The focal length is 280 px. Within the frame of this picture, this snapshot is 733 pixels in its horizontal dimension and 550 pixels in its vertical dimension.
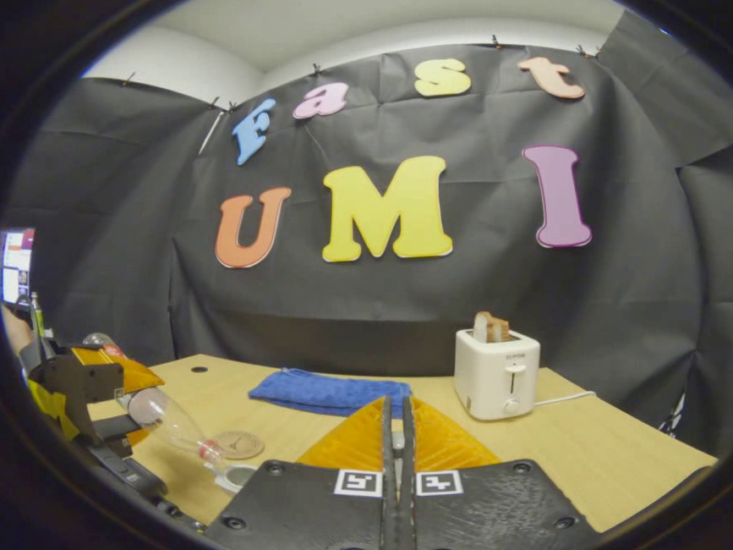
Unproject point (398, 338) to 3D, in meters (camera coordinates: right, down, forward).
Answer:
(0.078, 0.179, 0.657)

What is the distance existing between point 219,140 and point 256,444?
1.408m

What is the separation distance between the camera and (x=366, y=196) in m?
0.733

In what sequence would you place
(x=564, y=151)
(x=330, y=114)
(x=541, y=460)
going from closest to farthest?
(x=541, y=460)
(x=564, y=151)
(x=330, y=114)

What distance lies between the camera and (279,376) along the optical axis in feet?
2.036

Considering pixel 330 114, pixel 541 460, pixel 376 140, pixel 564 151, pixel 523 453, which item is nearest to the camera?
pixel 541 460

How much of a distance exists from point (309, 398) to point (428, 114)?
945 millimetres

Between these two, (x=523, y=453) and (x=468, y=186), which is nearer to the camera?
(x=523, y=453)

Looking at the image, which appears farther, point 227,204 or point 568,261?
point 227,204

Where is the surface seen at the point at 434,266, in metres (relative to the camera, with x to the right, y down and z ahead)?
(0.166, -0.025, 0.642)

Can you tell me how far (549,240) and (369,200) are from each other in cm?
48.6

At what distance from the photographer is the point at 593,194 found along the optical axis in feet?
1.532

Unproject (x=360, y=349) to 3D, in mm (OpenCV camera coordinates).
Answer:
(-19, 221, 690)

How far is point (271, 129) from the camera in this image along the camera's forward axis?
0.947 m

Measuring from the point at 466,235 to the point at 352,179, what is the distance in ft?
1.255

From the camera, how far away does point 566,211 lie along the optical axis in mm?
500

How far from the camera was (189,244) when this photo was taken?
92.6 cm

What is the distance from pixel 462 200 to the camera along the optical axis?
630 mm

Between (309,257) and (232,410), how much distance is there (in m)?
0.503

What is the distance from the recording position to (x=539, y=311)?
0.546 meters

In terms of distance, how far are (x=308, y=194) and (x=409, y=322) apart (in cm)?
54.0

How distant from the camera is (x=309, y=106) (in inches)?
35.63
